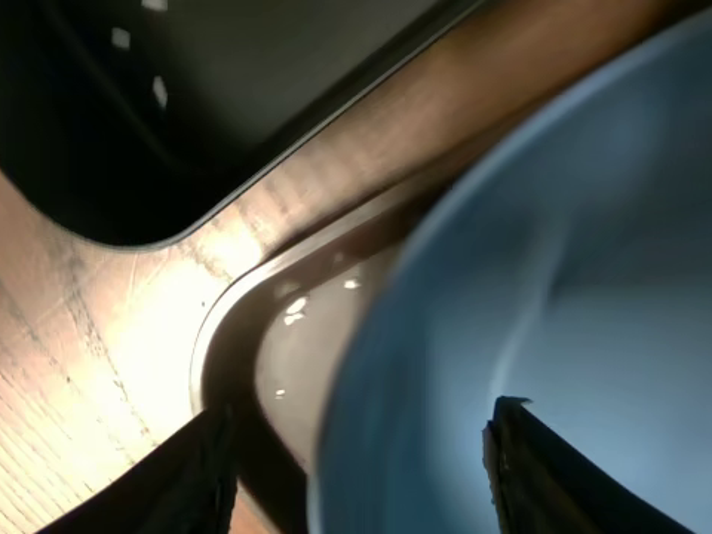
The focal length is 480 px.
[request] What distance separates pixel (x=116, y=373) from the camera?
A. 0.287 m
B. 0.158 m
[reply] B. 0.158 m
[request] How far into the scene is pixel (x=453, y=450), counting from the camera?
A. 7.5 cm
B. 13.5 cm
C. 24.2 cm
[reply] B. 13.5 cm
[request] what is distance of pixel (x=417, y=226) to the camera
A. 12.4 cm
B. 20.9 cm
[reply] A. 12.4 cm
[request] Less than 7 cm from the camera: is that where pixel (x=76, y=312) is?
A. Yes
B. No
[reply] B. No
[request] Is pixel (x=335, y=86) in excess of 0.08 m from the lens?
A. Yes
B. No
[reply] A. Yes
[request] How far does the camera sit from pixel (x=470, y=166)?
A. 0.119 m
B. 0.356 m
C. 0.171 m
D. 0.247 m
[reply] A. 0.119 m
